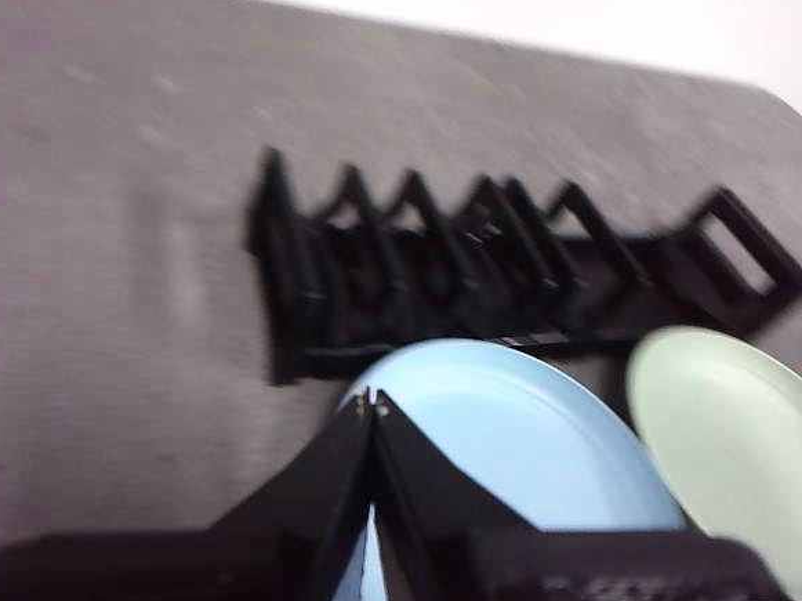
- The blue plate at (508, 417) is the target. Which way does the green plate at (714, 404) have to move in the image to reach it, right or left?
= left
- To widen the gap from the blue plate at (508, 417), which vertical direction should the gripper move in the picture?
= up
